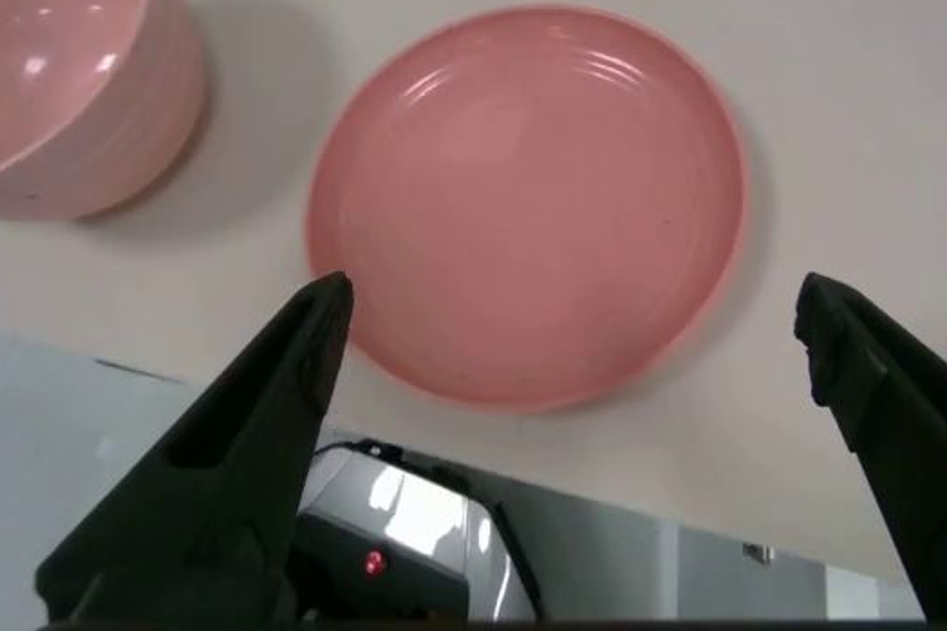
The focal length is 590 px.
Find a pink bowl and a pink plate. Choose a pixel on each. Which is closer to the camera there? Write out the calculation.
Pink bowl: pixel (56, 89), depth ≈ 30.1 cm
Pink plate: pixel (532, 203), depth ≈ 25.4 cm
Comparison: 25.4 < 30.1
Closer: pink plate
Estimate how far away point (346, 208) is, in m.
0.256
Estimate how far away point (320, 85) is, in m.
0.293
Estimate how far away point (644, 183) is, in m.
0.241
